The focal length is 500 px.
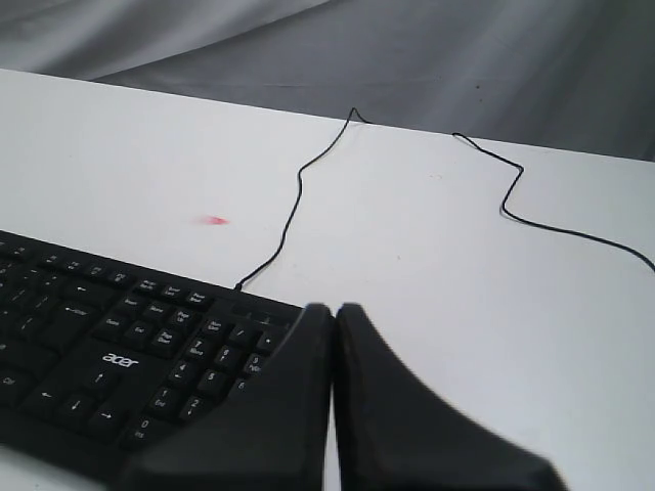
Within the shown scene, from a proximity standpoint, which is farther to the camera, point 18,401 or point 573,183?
point 573,183

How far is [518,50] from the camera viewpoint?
112.3cm

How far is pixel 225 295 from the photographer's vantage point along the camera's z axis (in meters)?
0.343

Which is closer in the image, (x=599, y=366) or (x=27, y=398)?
(x=27, y=398)

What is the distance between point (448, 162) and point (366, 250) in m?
0.220

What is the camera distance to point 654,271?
45.0cm

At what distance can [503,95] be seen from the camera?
1.178m

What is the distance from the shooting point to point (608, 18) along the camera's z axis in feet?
3.472

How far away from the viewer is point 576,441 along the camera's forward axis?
30.4 centimetres

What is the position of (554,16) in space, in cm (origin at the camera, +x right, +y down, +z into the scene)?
(48.1, -44.1, 107.7)

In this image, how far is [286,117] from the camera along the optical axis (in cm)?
70.5

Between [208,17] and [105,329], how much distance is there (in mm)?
1057

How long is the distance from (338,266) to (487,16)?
2.945 feet

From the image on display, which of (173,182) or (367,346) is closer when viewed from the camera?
(367,346)

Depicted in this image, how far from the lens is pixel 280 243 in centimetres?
45.0

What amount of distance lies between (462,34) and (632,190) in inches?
26.65

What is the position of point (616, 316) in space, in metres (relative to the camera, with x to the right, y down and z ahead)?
(0.227, 0.072, 0.399)
